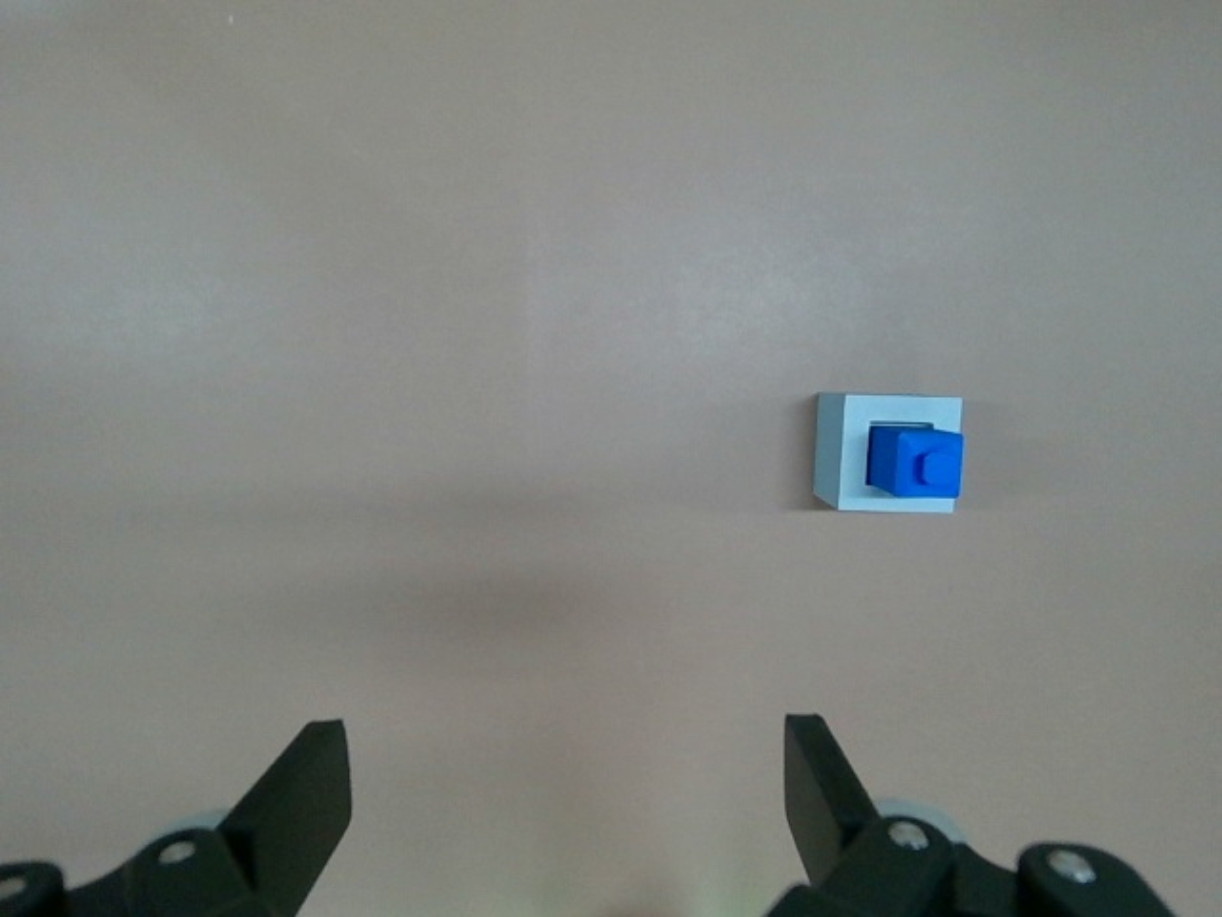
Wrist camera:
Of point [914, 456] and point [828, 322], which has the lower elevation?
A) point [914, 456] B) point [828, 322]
B
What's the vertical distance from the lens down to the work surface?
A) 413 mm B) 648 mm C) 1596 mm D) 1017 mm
B
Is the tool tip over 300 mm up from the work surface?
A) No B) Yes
B
